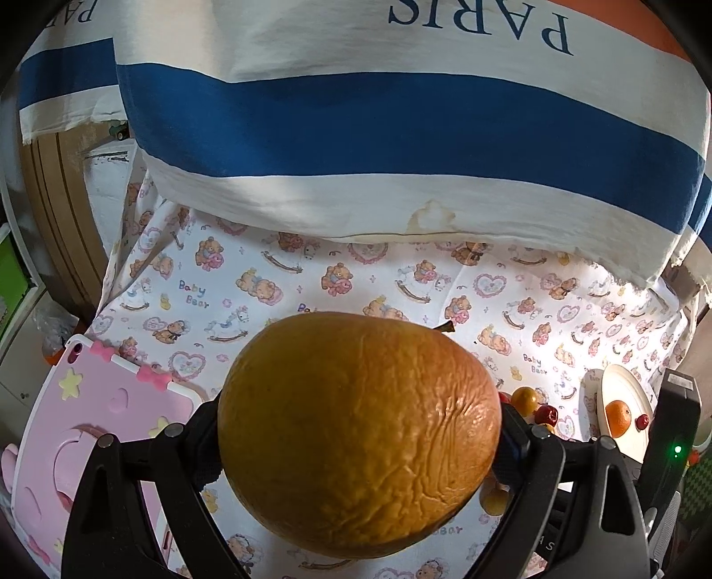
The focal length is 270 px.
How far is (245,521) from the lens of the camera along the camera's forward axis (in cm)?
12.3

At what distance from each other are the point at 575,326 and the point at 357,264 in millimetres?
301

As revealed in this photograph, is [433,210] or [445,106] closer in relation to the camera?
[445,106]

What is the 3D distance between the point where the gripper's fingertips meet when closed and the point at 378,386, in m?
0.071

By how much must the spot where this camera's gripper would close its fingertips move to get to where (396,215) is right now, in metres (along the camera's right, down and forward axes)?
(0.025, -0.083, 0.024)

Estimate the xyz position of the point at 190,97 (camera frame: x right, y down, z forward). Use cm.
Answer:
(-8.7, -10.5, 9.5)

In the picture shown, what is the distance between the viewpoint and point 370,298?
271 mm

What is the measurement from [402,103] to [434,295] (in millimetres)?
190

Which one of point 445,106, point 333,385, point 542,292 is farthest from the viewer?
point 542,292

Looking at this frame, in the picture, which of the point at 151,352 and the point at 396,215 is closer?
the point at 396,215

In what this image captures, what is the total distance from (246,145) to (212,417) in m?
0.131

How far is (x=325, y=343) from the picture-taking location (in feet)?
0.221

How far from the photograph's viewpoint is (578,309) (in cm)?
25.7

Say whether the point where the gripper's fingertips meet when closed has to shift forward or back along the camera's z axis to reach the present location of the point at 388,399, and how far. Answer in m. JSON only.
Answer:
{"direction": "back", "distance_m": 0.071}

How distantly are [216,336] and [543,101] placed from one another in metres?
0.319

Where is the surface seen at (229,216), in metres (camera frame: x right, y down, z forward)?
(-0.076, -0.049, 0.148)

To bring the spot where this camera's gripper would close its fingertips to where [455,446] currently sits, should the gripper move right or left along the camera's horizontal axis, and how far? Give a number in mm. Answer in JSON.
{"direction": "right", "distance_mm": 27}

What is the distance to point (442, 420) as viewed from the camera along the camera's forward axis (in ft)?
0.201

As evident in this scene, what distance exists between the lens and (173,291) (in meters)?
0.245

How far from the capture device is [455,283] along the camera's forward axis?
0.260 m

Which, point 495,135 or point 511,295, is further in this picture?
point 511,295

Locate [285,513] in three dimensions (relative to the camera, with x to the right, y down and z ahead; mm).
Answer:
(-17, 54, 51)

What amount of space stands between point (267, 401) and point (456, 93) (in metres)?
0.167

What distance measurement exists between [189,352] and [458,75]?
29.2 cm

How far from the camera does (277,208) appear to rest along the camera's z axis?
0.140 metres

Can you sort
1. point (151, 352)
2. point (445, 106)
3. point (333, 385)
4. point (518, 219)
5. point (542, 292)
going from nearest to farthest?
point (333, 385) → point (445, 106) → point (518, 219) → point (151, 352) → point (542, 292)

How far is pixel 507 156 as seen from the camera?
127 mm
